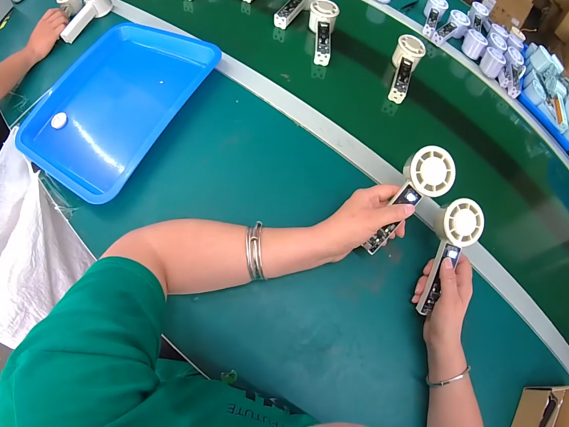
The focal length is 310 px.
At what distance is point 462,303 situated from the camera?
0.324 metres

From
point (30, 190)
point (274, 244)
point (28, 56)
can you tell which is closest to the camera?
point (274, 244)

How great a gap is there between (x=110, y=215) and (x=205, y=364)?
240 millimetres

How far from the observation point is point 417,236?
42.1 centimetres

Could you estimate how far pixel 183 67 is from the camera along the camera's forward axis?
479 mm

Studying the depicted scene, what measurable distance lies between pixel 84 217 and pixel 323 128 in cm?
38.6

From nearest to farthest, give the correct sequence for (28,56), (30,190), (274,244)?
1. (274,244)
2. (30,190)
3. (28,56)

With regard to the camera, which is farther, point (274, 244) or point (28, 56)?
point (28, 56)

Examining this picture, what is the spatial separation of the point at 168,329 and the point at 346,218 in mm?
251

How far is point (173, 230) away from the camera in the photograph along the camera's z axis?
0.324 m

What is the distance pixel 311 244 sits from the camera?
1.141 ft

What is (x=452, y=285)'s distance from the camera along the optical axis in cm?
33.5

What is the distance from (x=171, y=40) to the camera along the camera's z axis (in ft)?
1.564

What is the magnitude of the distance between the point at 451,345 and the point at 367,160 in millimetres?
292

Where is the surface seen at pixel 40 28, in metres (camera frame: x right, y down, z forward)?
(-0.527, -0.403, 0.434)

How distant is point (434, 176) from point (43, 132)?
60.3 centimetres

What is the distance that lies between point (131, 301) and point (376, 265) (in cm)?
30.6

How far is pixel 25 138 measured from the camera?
0.392 meters

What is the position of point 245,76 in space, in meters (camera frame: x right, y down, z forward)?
(-0.063, -0.231, 0.491)

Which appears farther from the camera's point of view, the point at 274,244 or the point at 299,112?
the point at 299,112

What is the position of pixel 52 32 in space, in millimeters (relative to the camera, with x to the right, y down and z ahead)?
(-491, -386, 448)

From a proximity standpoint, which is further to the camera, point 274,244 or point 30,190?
point 30,190

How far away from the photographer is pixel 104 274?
0.763 feet
